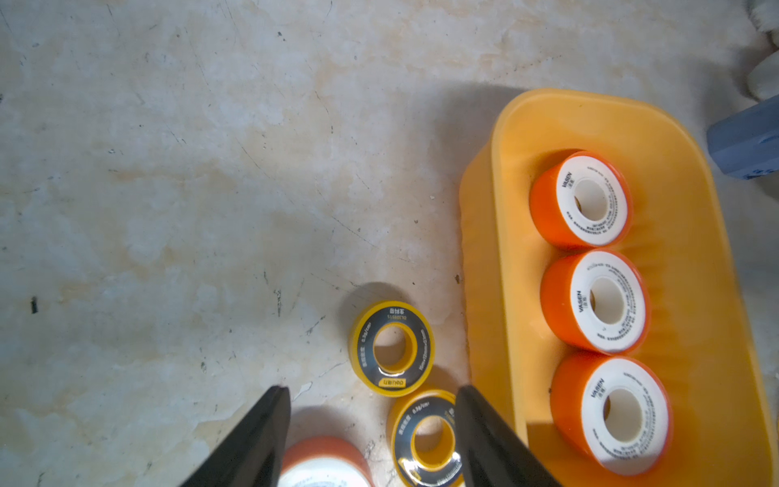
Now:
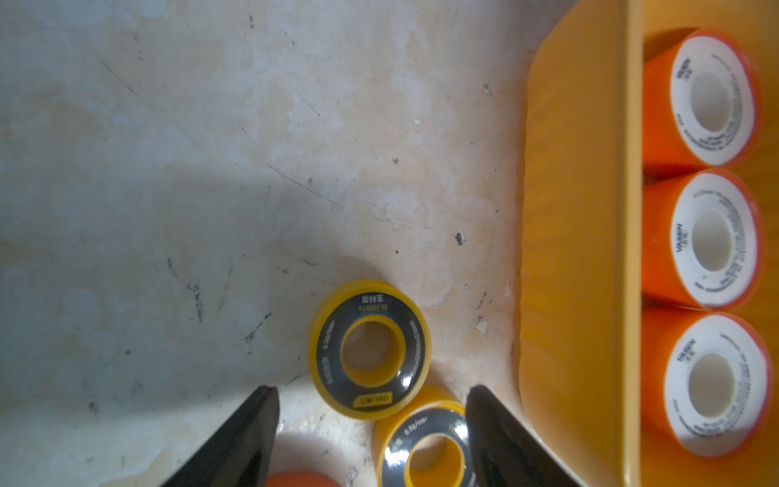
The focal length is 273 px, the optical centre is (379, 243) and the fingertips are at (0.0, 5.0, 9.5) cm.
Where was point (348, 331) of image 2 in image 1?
[379, 330]
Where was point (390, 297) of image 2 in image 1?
[409, 311]
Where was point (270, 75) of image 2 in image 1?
[340, 161]
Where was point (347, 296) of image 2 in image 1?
[379, 308]
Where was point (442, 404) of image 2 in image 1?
[440, 394]
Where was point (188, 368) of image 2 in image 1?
[266, 347]
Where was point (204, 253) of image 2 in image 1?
[287, 270]
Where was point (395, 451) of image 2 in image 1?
[405, 425]
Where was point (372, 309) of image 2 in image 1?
[396, 318]
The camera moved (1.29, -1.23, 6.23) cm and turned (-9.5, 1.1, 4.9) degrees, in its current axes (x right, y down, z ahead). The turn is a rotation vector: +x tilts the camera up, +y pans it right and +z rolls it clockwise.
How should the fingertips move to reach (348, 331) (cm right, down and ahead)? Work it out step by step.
In image 1: (379, 330)
Lens distortion: small
With the camera's turn undone = (379, 330) rotated by (9.5, -1.1, -4.9) degrees = (379, 282)
Disparity in y = 282 - 331 = -49 px
Pixels from centre = 282 - 243 = 39 px
Depth = (focal length · move down - pixels from centre · move ahead) / disparity = (273 · (-1.23) - 39 · 6.23) / (-49) = (-335.79 - 242.97) / (-49) = -578.76 / (-49) = 11.8 cm
Right of the camera ≈ -1.3 cm
Down from the camera ≈ 3.5 cm
From the fingertips = (right, down, depth) - fingertips = (-1.3, 3.5, 11.8) - (0.0, 5.0, 9.5) = (-1.3, -1.5, 2.3) cm
Is that point where the fingertips would close? no
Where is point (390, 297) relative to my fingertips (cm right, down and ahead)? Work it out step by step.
In image 1: (409, 311)
Lens distortion: small, but non-square pixels can throw off triangulation
Depth ≈ 11.9 cm
Right of the camera ≈ 0.5 cm
Down from the camera ≈ 2.2 cm
From the fingertips = (right, down, depth) - fingertips = (0.5, 2.2, 11.9) - (0.0, 5.0, 9.5) = (0.5, -2.8, 2.4) cm
Is that point where the fingertips would close? no
